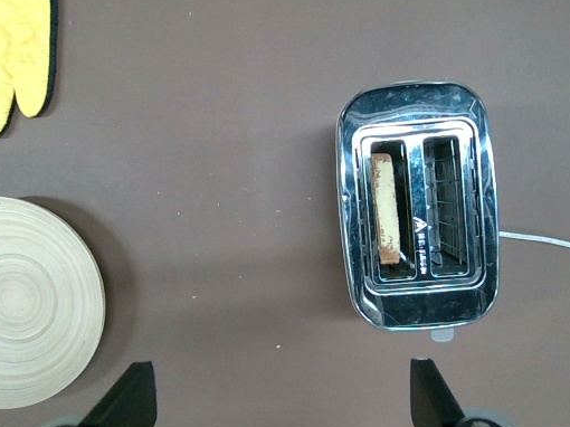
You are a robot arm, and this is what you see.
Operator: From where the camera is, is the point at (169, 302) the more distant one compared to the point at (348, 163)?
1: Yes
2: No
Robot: 1
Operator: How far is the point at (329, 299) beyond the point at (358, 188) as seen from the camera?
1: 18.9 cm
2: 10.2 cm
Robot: 1
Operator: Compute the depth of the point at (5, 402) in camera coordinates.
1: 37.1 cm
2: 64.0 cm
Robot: 2
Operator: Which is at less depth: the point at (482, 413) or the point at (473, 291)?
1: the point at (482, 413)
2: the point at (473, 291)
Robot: 2
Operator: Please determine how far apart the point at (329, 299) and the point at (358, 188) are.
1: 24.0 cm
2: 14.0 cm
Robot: 1
